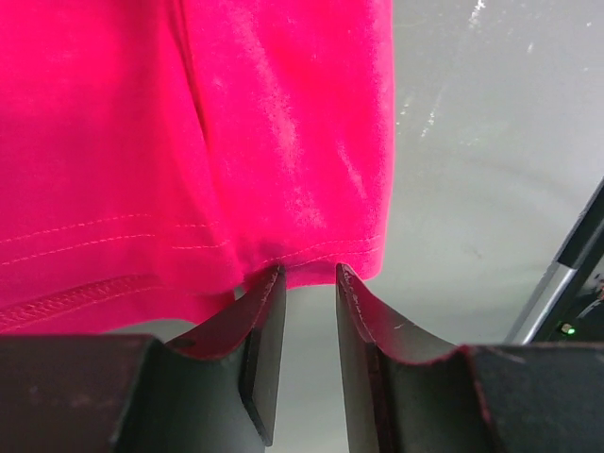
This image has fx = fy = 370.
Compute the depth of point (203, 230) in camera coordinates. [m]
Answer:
Approximately 0.11 m.
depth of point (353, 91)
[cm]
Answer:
I'd say 11 cm.
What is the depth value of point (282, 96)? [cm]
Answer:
The depth is 11 cm.
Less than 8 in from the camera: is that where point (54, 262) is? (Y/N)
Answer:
Y.
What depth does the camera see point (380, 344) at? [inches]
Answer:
3 in.
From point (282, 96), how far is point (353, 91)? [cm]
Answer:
The distance is about 2 cm.
